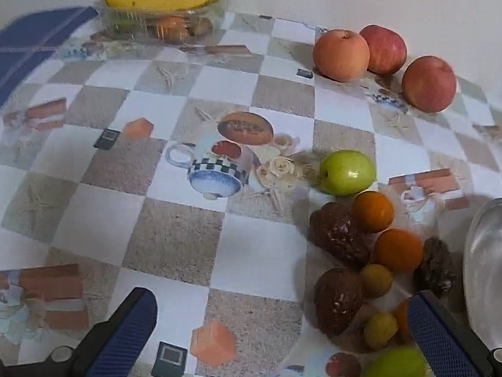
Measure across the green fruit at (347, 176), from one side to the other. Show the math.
Real span: about 3.7 cm
Edges: (347, 150), (347, 195)
Apparent span = 195 - 150 = 45 px
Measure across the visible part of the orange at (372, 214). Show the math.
Real span: about 3.3 cm
Edges: (372, 191), (372, 232)
Apparent span = 232 - 191 = 41 px
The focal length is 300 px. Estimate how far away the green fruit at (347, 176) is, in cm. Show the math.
Distance = focal length * real span / apparent span = 300 * 3.7 / 45 = 24.7 cm
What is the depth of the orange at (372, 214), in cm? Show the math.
Distance = focal length * real span / apparent span = 300 * 3.3 / 41 = 24.1 cm
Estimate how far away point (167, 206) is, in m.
0.227
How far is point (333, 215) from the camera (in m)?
0.216
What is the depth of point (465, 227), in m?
0.274
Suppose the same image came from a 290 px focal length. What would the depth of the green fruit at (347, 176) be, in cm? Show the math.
Distance = focal length * real span / apparent span = 290 * 3.7 / 45 = 23.8 cm
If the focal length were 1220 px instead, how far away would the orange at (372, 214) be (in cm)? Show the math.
Distance = focal length * real span / apparent span = 1220 * 3.3 / 41 = 98.2 cm
